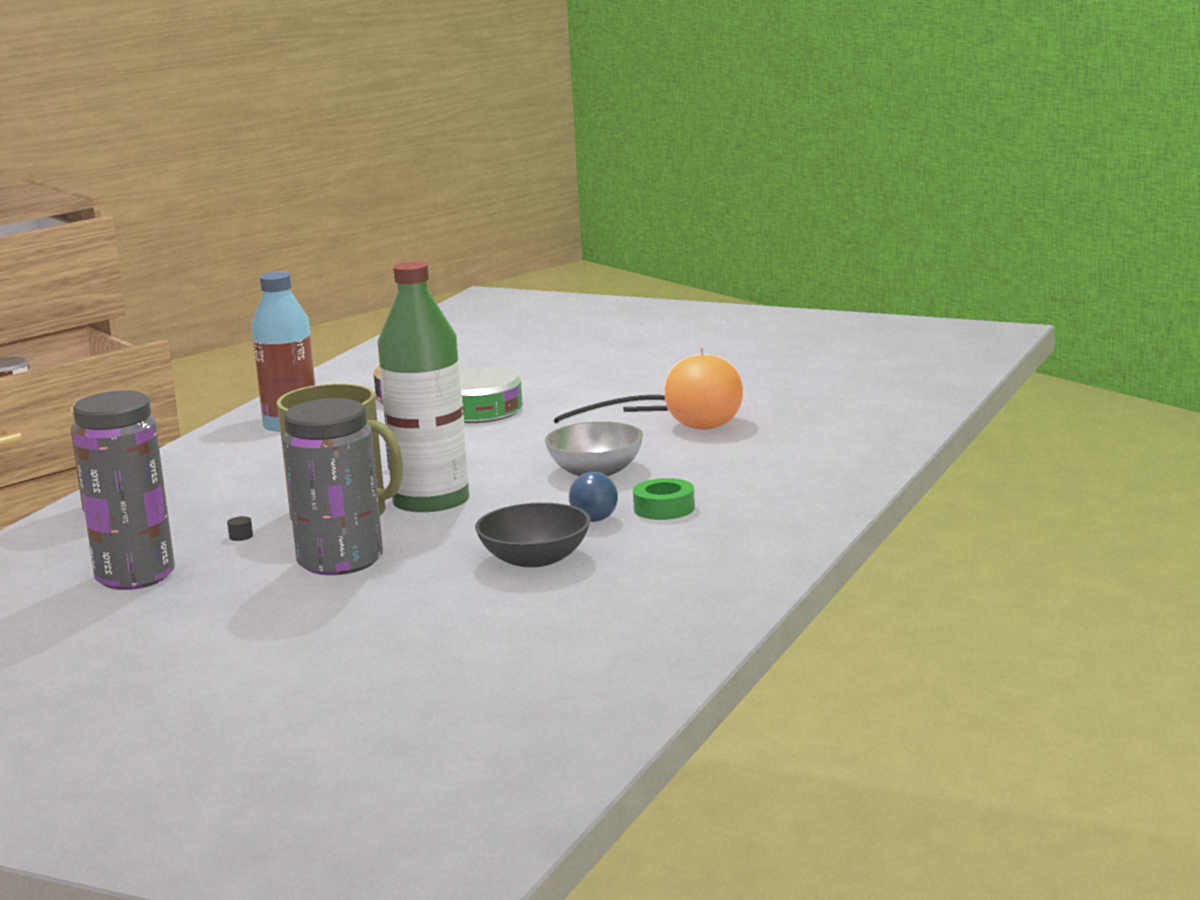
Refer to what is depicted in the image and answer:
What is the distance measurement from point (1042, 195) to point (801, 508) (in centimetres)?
308.3

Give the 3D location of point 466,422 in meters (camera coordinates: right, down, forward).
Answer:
(-0.133, -0.027, 2.057)

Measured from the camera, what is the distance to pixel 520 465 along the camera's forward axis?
6.332 feet

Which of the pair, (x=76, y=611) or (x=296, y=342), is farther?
(x=296, y=342)

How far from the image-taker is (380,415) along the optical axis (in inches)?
82.65

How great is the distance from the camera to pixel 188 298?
533.5 cm

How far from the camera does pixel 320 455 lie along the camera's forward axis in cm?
165.8

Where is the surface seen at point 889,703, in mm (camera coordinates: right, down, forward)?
(454, 398, 3248)

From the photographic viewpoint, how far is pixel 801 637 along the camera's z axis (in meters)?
3.501

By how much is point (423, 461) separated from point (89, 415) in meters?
0.304

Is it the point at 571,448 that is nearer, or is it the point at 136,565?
the point at 136,565

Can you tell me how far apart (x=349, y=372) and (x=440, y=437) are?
1.540ft

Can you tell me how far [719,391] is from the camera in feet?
6.434

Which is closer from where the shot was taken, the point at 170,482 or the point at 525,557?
the point at 525,557

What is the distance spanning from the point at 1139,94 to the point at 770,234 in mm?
1261

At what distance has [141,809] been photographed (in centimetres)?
133.6

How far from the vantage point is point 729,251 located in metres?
5.587
